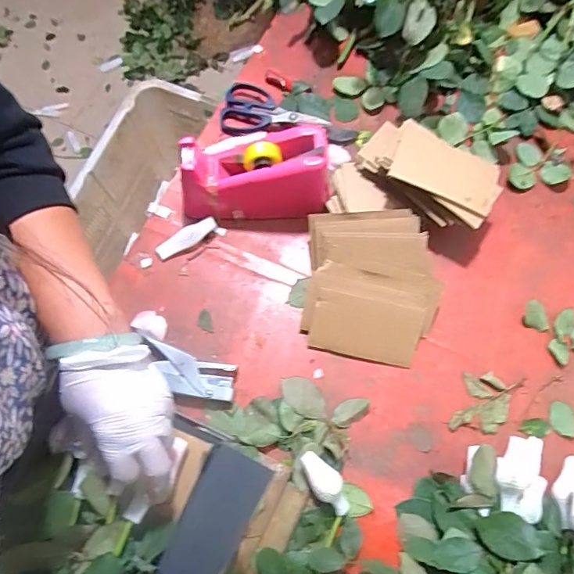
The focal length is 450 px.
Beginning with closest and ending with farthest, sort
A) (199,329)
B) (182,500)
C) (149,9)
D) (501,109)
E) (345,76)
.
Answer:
(182,500)
(199,329)
(501,109)
(345,76)
(149,9)

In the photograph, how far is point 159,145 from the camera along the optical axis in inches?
57.70

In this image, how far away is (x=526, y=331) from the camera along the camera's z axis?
1.983ft

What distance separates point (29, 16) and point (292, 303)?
5.816 ft

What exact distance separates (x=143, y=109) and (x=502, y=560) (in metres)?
1.368

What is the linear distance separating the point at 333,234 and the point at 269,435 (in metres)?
0.276

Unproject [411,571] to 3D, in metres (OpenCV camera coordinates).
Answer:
(0.138, 0.314, 0.460)

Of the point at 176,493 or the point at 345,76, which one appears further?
the point at 345,76

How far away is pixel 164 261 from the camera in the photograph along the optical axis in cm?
64.5

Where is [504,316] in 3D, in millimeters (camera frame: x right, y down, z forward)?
(299, 43, 614)

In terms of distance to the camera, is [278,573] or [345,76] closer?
[278,573]

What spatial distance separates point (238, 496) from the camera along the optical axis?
0.347 metres

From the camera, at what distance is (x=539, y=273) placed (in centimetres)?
63.5

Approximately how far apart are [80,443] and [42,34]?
73.63 inches

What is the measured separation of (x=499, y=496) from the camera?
1.573 ft

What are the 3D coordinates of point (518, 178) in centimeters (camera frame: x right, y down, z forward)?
(34.5, -15.6, 68.8)

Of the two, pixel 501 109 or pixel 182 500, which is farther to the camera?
pixel 501 109

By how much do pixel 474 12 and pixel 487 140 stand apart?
0.238m

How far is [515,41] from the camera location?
771mm

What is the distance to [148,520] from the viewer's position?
0.412 m

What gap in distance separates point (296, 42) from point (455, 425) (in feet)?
2.183

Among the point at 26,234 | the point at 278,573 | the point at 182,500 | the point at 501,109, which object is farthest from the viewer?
the point at 501,109

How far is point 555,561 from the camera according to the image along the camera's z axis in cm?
43.8
